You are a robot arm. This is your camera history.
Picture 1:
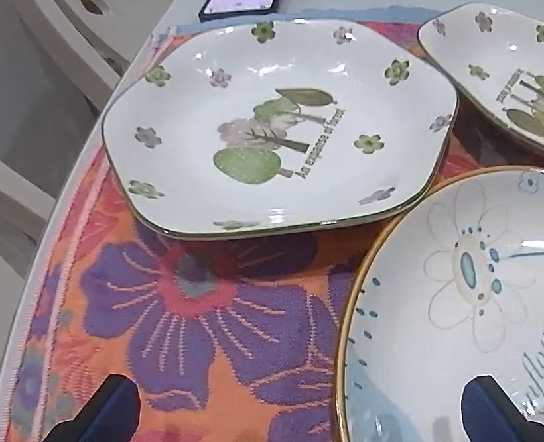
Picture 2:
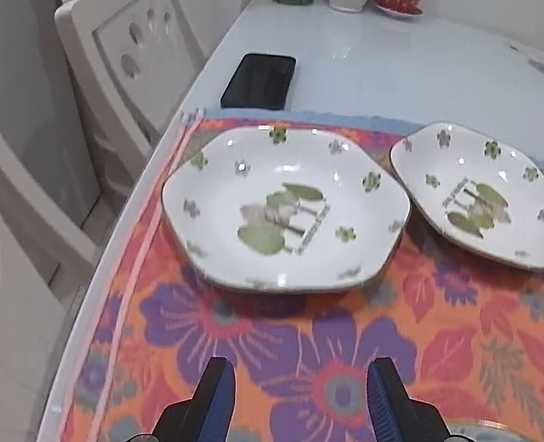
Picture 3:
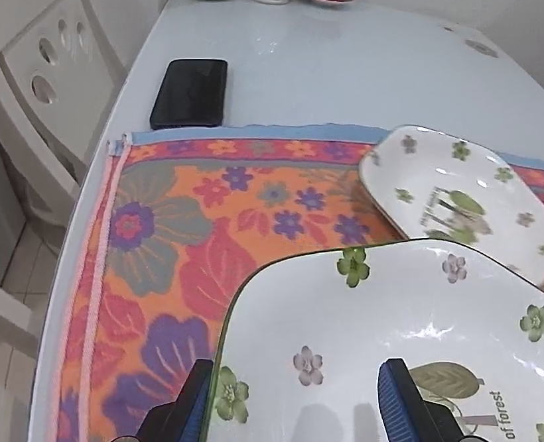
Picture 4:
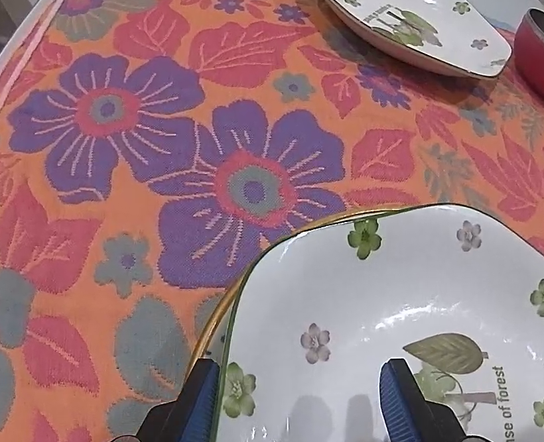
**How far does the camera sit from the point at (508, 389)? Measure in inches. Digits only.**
5.7

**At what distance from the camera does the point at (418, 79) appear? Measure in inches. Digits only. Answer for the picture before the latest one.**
22.8

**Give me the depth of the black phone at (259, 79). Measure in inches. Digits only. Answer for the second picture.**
20.6

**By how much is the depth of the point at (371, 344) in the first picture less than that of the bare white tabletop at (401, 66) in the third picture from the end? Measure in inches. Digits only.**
18.8

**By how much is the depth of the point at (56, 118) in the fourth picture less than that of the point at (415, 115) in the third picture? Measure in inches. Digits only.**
11.2

